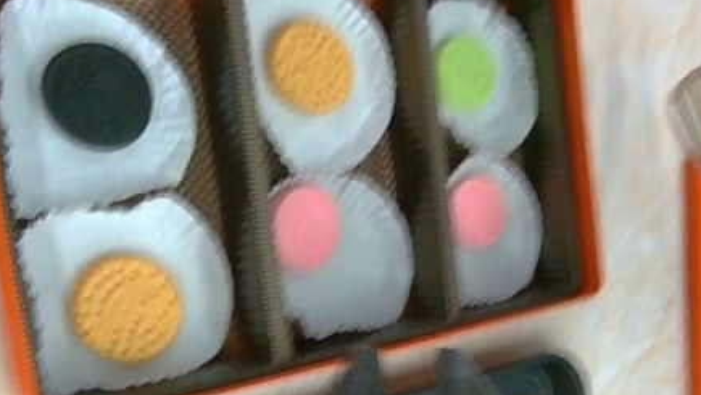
The real-world width of the orange cookie at x=123, y=302 is close to 1.9 inches.
The orange cookie at x=123, y=302 sits 12.2 inches from the camera.
The pink cookie at x=303, y=205 sits 14.1 inches from the camera.
The orange compartmented box at x=279, y=118 sits 14.1 inches from the camera.
